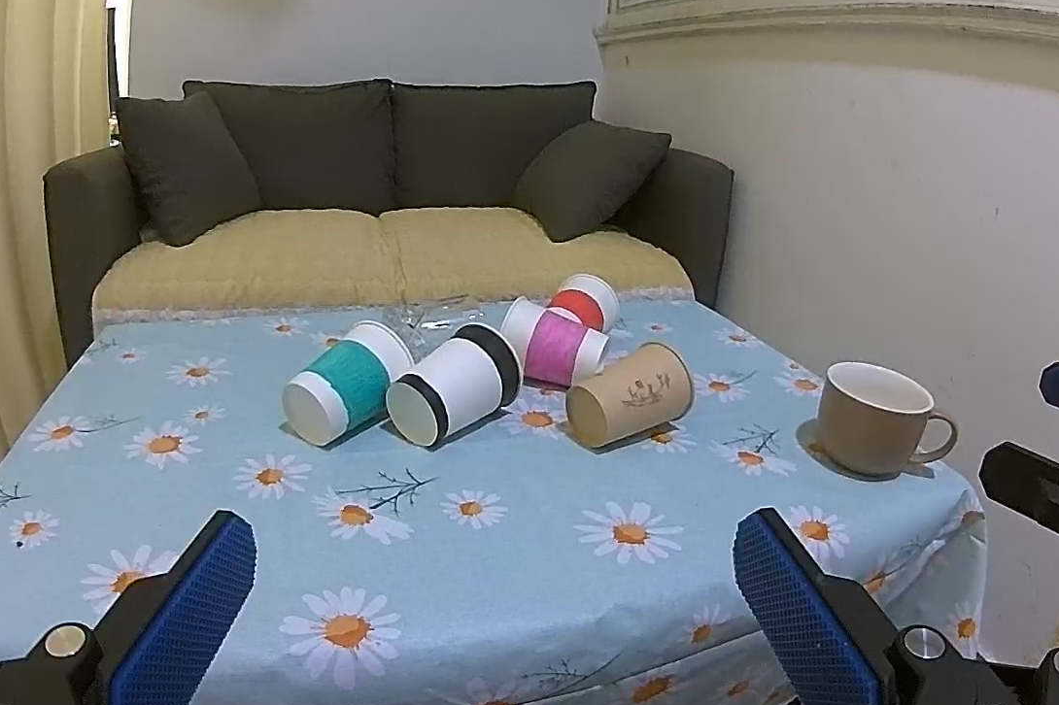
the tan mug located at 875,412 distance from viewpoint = 39 cm
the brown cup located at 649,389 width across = 6 cm
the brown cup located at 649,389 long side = 10 cm
